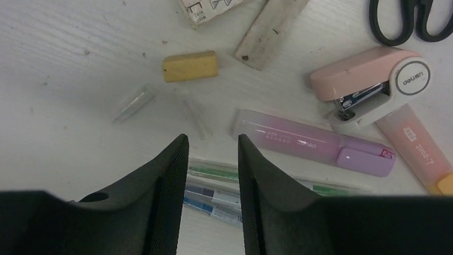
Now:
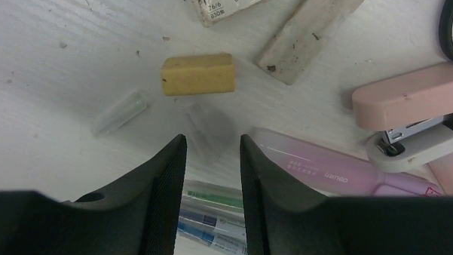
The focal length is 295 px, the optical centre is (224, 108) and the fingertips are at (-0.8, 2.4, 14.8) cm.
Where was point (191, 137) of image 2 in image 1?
[188, 118]
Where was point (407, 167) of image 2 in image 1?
[358, 128]
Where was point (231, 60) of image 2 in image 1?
[214, 54]
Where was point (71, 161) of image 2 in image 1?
[93, 147]
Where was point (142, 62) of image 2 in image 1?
[147, 61]
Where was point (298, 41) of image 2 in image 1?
[263, 36]
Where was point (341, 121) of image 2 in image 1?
[306, 99]
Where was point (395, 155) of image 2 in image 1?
[348, 119]
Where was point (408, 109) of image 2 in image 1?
[351, 80]
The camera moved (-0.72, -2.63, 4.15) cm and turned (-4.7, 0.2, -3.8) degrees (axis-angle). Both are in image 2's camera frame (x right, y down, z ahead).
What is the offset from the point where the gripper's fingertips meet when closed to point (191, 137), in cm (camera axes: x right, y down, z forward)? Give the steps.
Same point in image 1: (188, 118)
Lens distortion: small
Without the rotation = (188, 118) rotated by (4.7, -0.2, 3.8) degrees = (187, 91)
Disparity in y = 91 - 137 = -46 px
Pixels from centre = 91 - 108 = -17 px
Depth = (focal length * move down - pixels from centre * move ahead) / disparity = (295 * (-2.63) - (-17) * 4.15) / (-46) = (-775.85 - (-70.55)) / (-46) = -705.3 / (-46) = 15.3 cm
Right of the camera = (x - centre x) * depth / focal length = (191 - 224) * 15.3 / 295 = -1.7 cm
Down from the camera = (y - centre y) * depth / focal length = (137 - 108) * 15.3 / 295 = 1.5 cm
Offset = (right, down, depth) - fingertips = (-1.7, 1.5, 15.3) - (-0.8, 2.4, 14.8) = (-0.9, -0.9, 0.5) cm
If I closed now, would that point be between the fingertips? maybe
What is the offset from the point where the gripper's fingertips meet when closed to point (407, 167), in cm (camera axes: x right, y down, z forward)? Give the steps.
Same point in image 1: (358, 128)
Lens distortion: small
Without the rotation = (358, 128) rotated by (4.7, -0.2, 3.8) degrees = (355, 113)
Disparity in y = 113 - 167 = -54 px
Pixels from centre = 113 - 108 = 5 px
Depth = (focal length * move down - pixels from centre * move ahead) / disparity = (295 * (-2.63) - 5 * 4.15) / (-54) = (-775.85 - 20.75) / (-54) = -796.6 / (-54) = 14.8 cm
Right of the camera = (x - centre x) * depth / focal length = (407 - 224) * 14.8 / 295 = 9.2 cm
Down from the camera = (y - centre y) * depth / focal length = (167 - 108) * 14.8 / 295 = 3.0 cm
Offset = (right, down, depth) - fingertips = (9.2, 3.0, 14.8) - (-0.8, 2.4, 14.8) = (10.0, 0.6, 0.0) cm
If I closed now, would that point be between the fingertips? no
